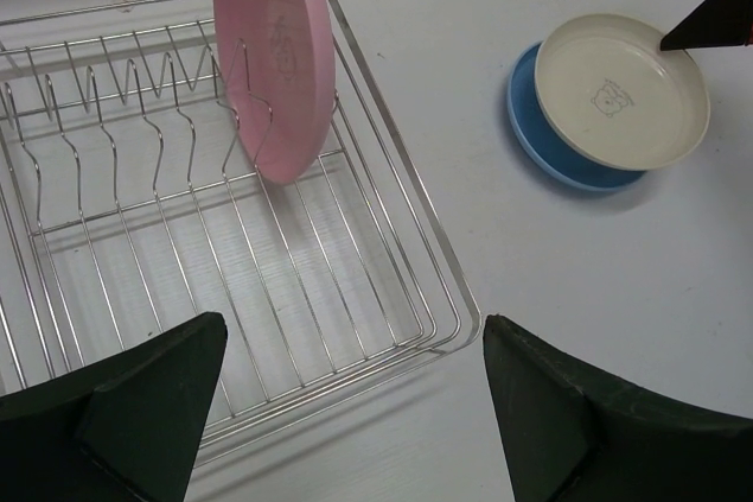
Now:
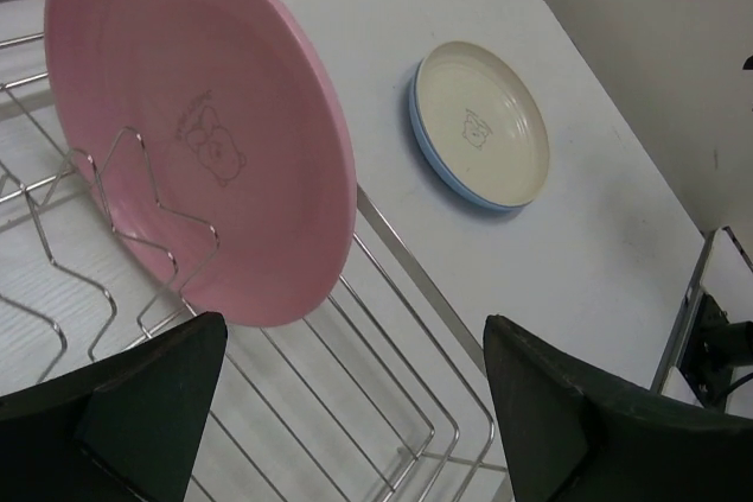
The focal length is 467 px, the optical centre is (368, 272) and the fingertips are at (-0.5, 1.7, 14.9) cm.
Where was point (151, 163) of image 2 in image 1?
[249, 63]
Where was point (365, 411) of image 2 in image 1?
[371, 304]
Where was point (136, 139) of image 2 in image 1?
[243, 47]
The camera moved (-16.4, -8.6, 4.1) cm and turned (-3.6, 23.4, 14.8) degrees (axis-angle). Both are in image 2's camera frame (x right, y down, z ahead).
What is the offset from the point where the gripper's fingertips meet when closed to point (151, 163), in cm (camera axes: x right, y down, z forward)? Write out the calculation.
In image 1: (249, 63)
Lens distortion: small
Corrected for the turn = (249, 63) rotated by (3.6, -23.4, -14.8) degrees = (-77, 44)
Disparity in x = -77 - 151 = -228 px
Pixels from centre = -77 - 368 = -445 px
Depth = (focal length × move right - pixels from centre × move ahead) / disparity = (467 × (-16.4) - (-445) × 4.1) / (-228) = (-7658.8 - (-1824.5)) / (-228) = -5834.3 / (-228) = 25.6 cm
Right of the camera ≈ -12.0 cm
Down from the camera ≈ -6.1 cm
From the fingertips = (right, down, depth) - fingertips = (-12.0, -6.1, 25.6) - (-0.5, 1.7, 14.9) = (-11.5, -7.8, 10.7) cm
Would closing now pinch that exact spot? no
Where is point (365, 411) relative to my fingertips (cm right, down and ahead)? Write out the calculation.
In image 1: (371, 304)
Lens distortion: small
Corrected for the turn = (371, 304) rotated by (3.6, -23.4, -14.8) degrees = (177, 300)
Disparity in x = 177 - 365 = -188 px
Pixels from centre = 177 - 368 = -191 px
Depth = (focal length × move right - pixels from centre × move ahead) / disparity = (467 × (-16.4) - (-191) × 4.1) / (-188) = (-7658.8 - (-783.1)) / (-188) = -6875.7 / (-188) = 36.6 cm
Right of the camera = (x - centre x) × depth / focal length = (365 - 368) × 36.6 / 467 = -0.2 cm
Down from the camera = (y - centre y) × depth / focal length = (411 - 272) × 36.6 / 467 = 10.9 cm
From the fingertips = (right, down, depth) - fingertips = (-0.2, 10.9, 36.6) - (-0.5, 1.7, 14.9) = (0.3, 9.2, 21.7) cm
Would closing now pinch that exact spot? no
